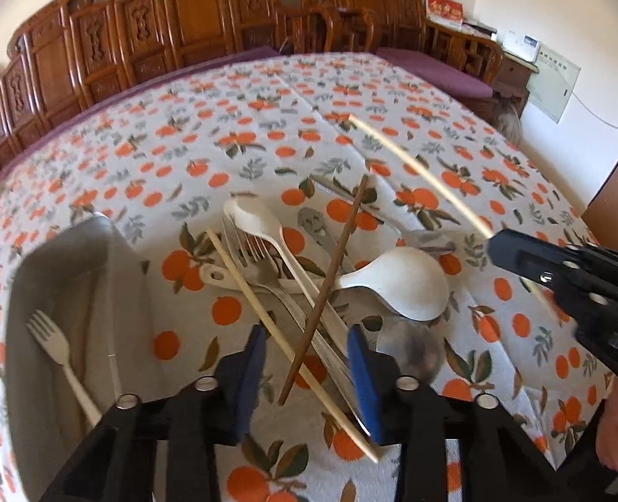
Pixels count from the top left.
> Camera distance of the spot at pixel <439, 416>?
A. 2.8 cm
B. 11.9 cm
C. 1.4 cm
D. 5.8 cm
D. 5.8 cm
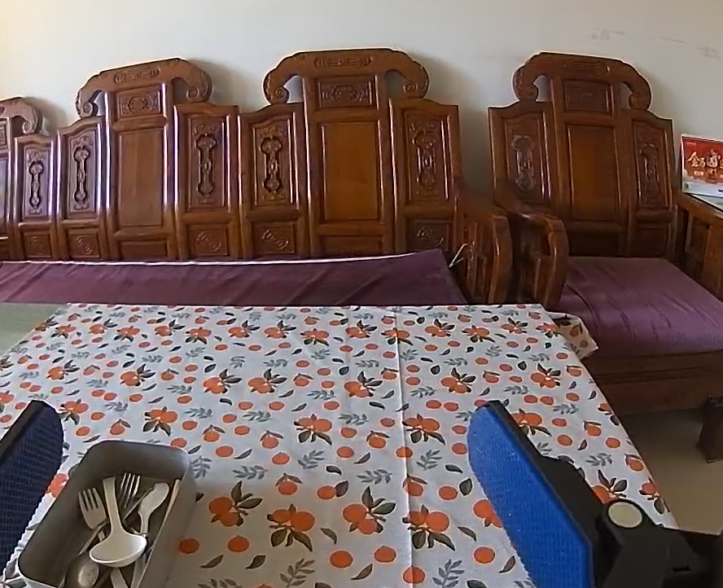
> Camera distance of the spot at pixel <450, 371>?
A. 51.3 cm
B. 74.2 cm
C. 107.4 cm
B. 74.2 cm
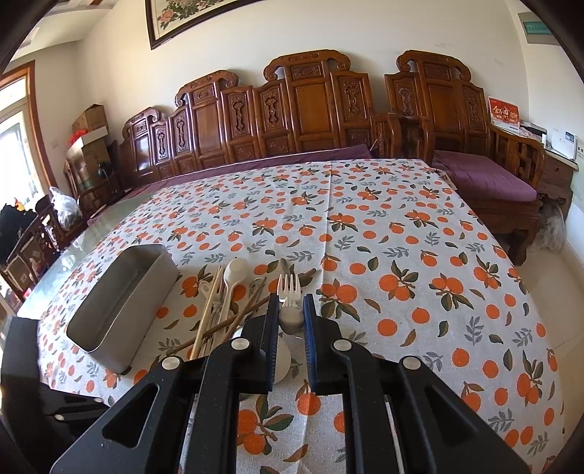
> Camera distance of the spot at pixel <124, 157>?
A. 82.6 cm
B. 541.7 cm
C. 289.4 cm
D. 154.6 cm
D. 154.6 cm
